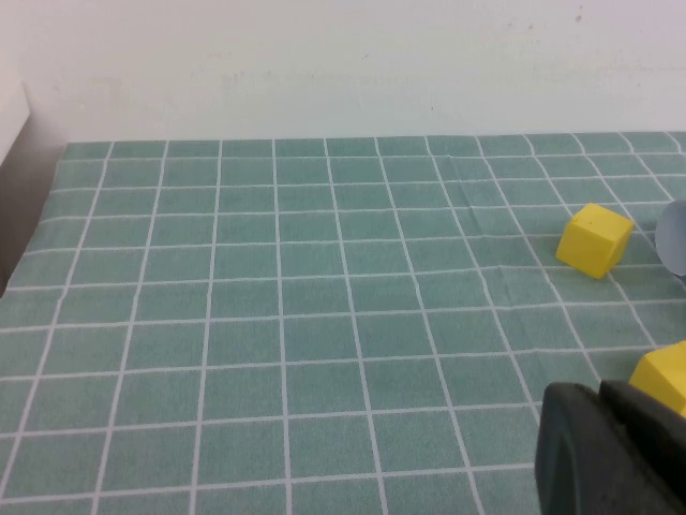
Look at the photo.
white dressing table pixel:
No white dressing table in this image.
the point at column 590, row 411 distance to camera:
10 cm.
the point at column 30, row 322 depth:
44 cm.
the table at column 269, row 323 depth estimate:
45 cm.
